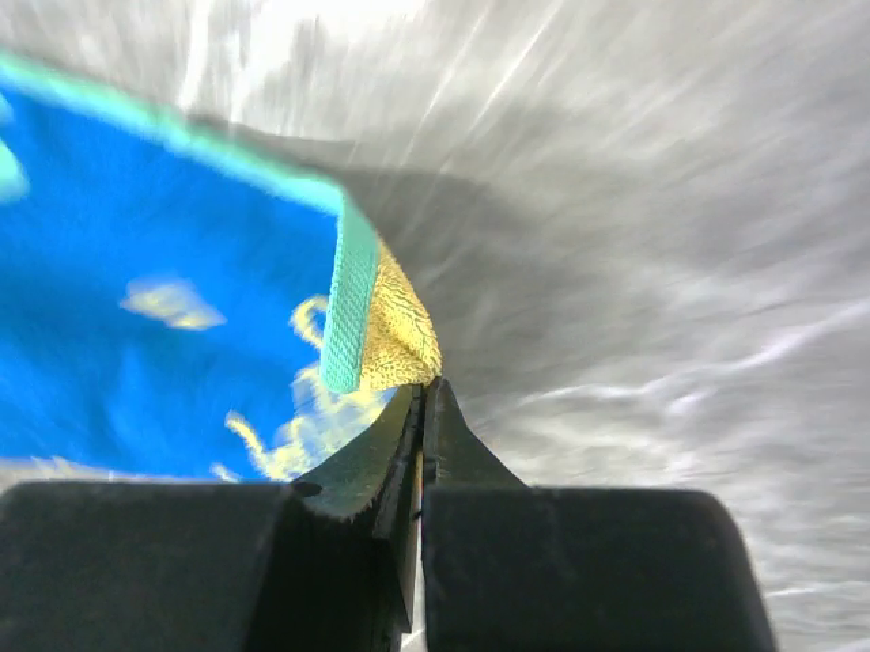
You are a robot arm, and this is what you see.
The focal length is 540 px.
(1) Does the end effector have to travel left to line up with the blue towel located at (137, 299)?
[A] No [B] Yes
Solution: B
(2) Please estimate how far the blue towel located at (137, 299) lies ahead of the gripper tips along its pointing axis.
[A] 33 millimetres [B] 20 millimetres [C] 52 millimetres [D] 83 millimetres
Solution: D
